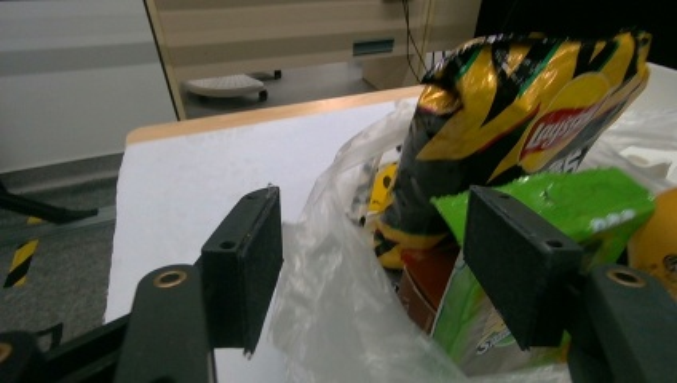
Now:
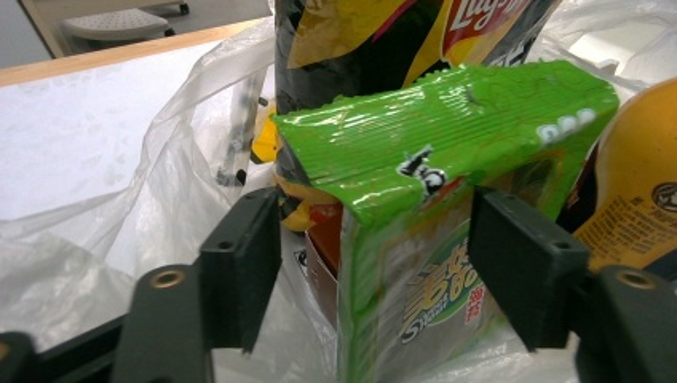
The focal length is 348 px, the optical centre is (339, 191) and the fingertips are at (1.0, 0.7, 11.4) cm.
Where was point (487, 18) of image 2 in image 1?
[550, 141]
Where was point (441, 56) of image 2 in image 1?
[517, 162]
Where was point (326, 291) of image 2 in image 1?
[417, 313]
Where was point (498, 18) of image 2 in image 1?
[558, 141]
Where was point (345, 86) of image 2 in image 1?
[454, 175]
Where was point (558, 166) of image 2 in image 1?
[605, 244]
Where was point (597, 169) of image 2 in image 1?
[628, 246]
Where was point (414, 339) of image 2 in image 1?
[485, 353]
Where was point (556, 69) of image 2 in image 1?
[609, 176]
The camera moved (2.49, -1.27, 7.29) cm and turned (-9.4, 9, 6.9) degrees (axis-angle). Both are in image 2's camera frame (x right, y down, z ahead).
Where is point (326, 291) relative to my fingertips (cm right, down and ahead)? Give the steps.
Match in image 1: (417, 313)
Lens distortion: small
Corrected for the turn = (417, 313) rotated by (9.4, -9, -6.9) degrees = (369, 243)
Disparity in y = 243 - 291 = -48 px
Pixels from centre = 243 - 191 = 52 px
Depth = (focal length * move down - pixels from centre * move ahead) / disparity = (348 * (-1.27) - 52 * 7.29) / (-48) = (-441.96 - 379.08) / (-48) = -821.04 / (-48) = 17.1 cm
Right of the camera = (x - centre x) * depth / focal length = (326 - 339) * 17.1 / 348 = -0.6 cm
Down from the camera = (y - centre y) * depth / focal length = (291 - 191) * 17.1 / 348 = 4.9 cm
From the fingertips = (right, down, depth) - fingertips = (-0.6, 4.9, 17.1) - (1.0, 0.7, 11.4) = (-1.6, 4.2, 5.7) cm
Is that point where the fingertips would close? no
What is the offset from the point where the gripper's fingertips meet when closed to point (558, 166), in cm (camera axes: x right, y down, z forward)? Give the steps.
Match in image 1: (605, 244)
Lens distortion: small, but there's too little parallax to triangulate reliably
Depth: about 11.1 cm
Right of the camera = (x - centre x) * depth / focal length = (558 - 339) * 11.1 / 348 = 7.0 cm
Down from the camera = (y - centre y) * depth / focal length = (166 - 191) * 11.1 / 348 = -0.8 cm
From the fingertips = (right, down, depth) - fingertips = (7.0, -0.8, 11.1) - (1.0, 0.7, 11.4) = (6.0, -1.5, -0.3) cm
Is that point where the fingertips would close? no
